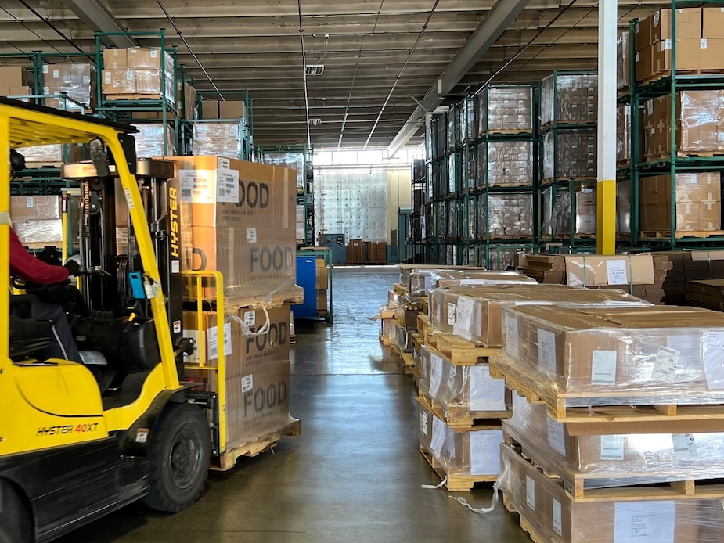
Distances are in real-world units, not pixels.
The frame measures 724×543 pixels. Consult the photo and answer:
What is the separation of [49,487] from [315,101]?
20.8m

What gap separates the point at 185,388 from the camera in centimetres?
427

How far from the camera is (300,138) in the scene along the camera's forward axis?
106ft

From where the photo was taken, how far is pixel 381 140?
34.7 m

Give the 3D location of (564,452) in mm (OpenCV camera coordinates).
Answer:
(998, 904, 3646)

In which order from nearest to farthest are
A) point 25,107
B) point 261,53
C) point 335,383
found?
point 25,107 → point 335,383 → point 261,53

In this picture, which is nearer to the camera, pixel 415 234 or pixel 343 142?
pixel 415 234

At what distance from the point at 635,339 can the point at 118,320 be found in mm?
2800

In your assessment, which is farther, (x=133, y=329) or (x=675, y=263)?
(x=675, y=263)

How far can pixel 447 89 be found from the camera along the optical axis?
63.0 feet

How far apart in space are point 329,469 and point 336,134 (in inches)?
1079

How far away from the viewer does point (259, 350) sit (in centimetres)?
535

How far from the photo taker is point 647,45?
9473 mm

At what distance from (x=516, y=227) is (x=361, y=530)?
9871 millimetres

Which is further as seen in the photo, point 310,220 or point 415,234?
point 415,234

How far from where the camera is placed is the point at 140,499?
428cm

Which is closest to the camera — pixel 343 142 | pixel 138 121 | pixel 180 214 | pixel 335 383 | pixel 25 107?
pixel 25 107

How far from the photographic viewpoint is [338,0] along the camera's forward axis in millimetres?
13321

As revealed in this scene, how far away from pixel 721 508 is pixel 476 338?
174 cm

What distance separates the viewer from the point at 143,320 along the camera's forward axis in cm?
409

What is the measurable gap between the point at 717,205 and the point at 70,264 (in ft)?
27.4

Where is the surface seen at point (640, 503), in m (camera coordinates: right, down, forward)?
(1.32, 1.11, 3.54)

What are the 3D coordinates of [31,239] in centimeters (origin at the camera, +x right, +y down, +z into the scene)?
(-479, -46, 982)
